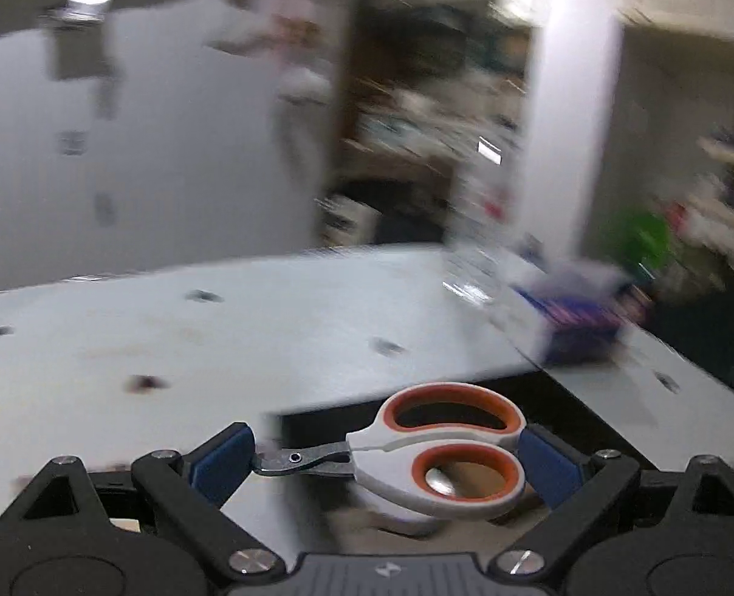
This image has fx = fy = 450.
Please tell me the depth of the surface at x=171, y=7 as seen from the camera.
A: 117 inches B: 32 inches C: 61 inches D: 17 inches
B
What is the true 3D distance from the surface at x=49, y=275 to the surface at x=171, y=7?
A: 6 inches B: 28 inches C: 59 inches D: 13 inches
B
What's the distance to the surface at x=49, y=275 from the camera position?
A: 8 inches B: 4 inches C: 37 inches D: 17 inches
C
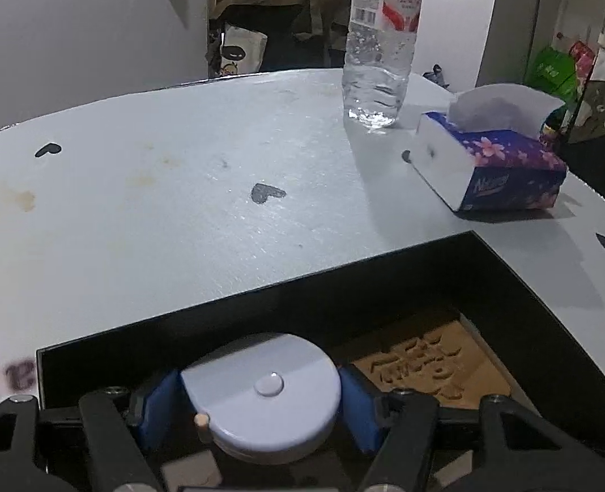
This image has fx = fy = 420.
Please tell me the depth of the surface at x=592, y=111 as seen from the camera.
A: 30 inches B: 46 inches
B
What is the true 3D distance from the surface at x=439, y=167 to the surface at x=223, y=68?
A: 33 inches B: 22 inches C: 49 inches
A
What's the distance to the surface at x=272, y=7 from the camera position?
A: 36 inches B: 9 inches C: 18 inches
A
